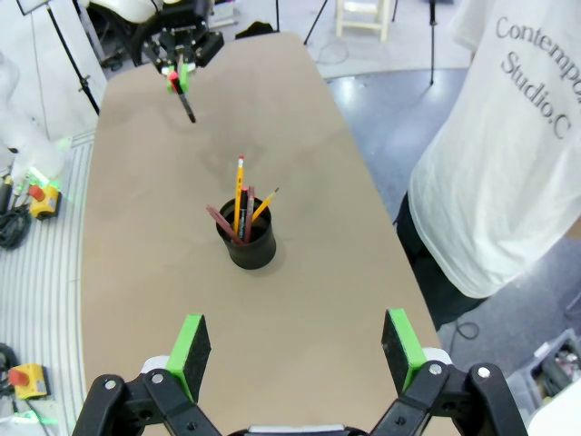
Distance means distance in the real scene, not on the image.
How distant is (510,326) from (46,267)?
72.88 inches

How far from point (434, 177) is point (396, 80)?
76.46 inches

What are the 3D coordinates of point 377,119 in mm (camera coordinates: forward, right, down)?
(2001, 557, -691)

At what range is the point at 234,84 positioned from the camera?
2.551 ft

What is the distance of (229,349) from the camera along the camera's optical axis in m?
0.485

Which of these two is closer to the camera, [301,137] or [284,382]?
[284,382]

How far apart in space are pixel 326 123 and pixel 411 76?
1965 mm

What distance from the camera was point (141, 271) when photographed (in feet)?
1.807

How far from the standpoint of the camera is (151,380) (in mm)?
92

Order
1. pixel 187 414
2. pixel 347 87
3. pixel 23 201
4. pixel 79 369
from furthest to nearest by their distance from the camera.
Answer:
pixel 347 87 → pixel 23 201 → pixel 79 369 → pixel 187 414

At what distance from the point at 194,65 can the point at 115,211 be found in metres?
0.350

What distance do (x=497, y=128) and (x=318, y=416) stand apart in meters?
0.503

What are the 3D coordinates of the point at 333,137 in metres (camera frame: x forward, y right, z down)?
(0.678, 0.091, -0.189)

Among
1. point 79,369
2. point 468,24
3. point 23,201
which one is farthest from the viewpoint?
point 23,201

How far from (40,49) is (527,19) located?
197.4cm

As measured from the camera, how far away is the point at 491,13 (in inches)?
14.01

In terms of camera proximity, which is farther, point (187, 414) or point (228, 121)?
point (228, 121)

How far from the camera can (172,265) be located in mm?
554

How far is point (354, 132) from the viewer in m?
1.951

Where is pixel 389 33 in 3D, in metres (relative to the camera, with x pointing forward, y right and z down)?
(2.538, 0.898, -1.752)

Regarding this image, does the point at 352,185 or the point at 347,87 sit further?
the point at 347,87

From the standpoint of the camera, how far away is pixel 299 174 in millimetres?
635

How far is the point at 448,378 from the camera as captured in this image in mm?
88
